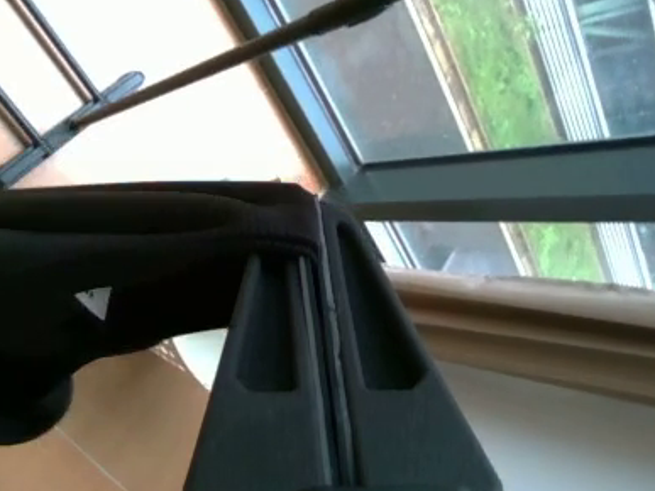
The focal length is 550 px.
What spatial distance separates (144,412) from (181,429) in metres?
0.105

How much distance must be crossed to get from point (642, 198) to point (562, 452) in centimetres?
50.4

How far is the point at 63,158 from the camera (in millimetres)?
948

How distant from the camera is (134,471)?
45.75 inches

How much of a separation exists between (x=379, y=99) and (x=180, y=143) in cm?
41.6

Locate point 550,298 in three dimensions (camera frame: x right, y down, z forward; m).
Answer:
(0.388, 0.094, 1.012)

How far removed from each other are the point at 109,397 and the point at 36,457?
0.580 feet

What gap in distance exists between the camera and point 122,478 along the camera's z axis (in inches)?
45.05

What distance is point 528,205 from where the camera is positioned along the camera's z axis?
3.312 ft

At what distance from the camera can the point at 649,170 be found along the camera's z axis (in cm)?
89.5

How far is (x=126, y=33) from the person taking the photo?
3.160 feet

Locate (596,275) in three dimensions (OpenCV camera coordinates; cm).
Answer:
(52.5, 5.8, 114.2)

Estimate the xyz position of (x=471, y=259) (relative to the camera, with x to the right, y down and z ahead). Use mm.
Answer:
(327, 33, 1310)

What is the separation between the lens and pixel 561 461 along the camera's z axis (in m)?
1.074

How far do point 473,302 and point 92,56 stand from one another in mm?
854

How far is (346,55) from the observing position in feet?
3.561

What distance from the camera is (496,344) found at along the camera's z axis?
113.9 centimetres

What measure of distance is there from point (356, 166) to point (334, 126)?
119mm
